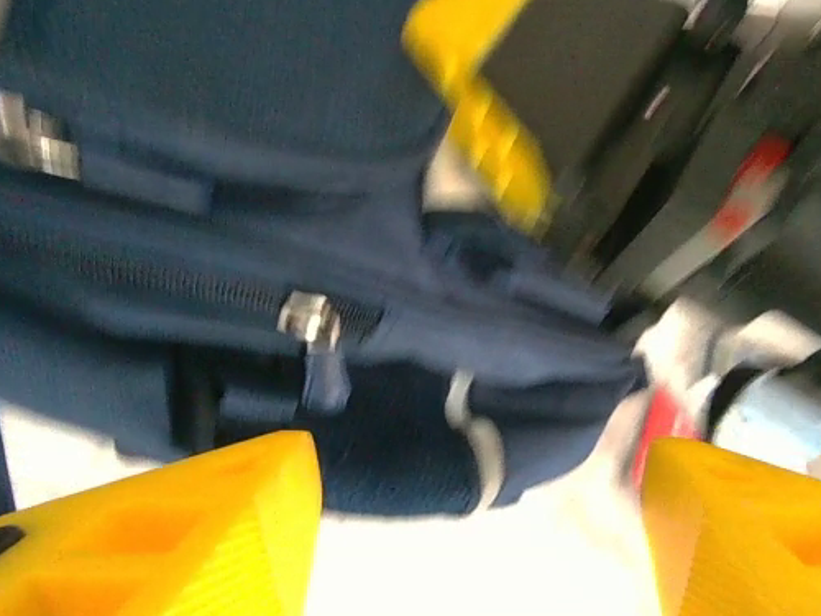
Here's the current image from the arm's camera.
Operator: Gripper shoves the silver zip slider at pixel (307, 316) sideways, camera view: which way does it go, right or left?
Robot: left
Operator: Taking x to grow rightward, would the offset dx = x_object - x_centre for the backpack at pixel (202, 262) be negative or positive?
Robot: negative
